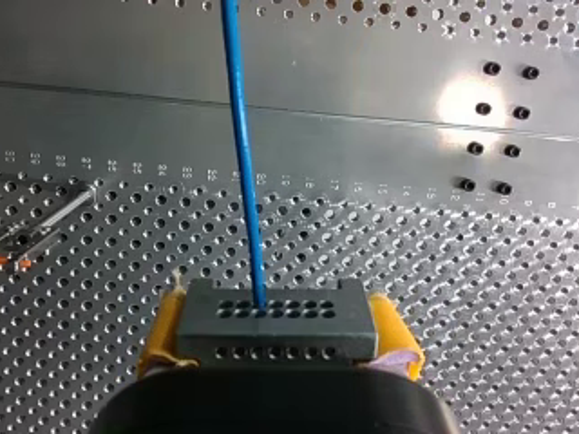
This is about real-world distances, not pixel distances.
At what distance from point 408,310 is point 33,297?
1.065 ft

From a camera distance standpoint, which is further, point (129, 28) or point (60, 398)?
point (60, 398)

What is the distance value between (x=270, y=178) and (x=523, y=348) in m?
0.276

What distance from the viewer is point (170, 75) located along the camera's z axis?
41.5 centimetres

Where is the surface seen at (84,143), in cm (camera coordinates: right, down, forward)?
(-16.2, -5.8, 42.6)

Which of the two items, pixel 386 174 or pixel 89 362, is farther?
pixel 89 362

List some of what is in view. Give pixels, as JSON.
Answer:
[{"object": "dark grey connector", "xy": [277, 317]}]

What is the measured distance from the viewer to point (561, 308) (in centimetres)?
48.6

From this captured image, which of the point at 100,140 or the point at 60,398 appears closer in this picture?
the point at 100,140

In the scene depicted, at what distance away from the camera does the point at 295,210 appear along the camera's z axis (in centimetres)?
45.0

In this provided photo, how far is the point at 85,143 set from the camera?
426 mm

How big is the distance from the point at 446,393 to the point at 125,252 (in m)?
0.315

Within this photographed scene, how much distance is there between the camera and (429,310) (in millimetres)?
481

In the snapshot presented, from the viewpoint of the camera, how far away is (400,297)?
1.571 ft

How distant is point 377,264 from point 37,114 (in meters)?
0.299

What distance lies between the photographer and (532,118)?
17.25 inches

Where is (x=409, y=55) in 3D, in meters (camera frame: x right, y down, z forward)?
(0.091, -0.122, 0.420)

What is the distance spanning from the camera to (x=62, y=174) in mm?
432
